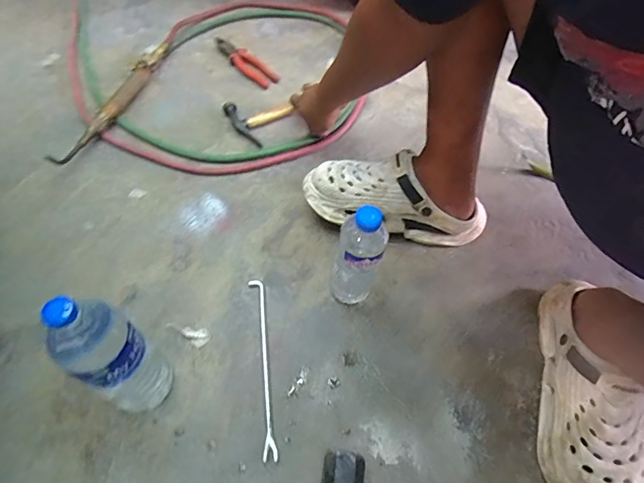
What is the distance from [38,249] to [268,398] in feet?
1.455

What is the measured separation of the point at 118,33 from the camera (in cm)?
100.8

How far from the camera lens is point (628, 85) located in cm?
25.9

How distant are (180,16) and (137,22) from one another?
10.5 cm

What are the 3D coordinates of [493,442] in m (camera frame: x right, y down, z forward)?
(0.228, 0.267, 0.563)

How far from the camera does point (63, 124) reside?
894 millimetres

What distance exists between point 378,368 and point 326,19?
0.864 metres

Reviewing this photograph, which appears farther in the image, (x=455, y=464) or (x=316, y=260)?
(x=316, y=260)

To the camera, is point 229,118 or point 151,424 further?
point 229,118

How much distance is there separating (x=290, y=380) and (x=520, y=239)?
45.8cm

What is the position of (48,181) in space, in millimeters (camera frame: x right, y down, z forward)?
(-486, -107, 753)

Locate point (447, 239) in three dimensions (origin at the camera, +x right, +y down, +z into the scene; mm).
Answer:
(213, -3, 717)

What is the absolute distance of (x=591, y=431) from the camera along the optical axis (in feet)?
1.687

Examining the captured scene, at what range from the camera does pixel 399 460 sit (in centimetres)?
54.9

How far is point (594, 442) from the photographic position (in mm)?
505

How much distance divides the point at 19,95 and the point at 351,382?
0.905 meters

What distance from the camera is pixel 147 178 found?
0.767 metres

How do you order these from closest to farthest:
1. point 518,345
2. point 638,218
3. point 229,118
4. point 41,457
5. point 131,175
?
point 638,218, point 41,457, point 518,345, point 131,175, point 229,118

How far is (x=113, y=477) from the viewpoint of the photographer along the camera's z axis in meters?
0.525

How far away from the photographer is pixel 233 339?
0.625 m

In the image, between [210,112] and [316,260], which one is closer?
[316,260]

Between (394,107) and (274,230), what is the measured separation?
39.9 centimetres

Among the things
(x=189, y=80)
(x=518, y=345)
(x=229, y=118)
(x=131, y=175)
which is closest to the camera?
(x=518, y=345)
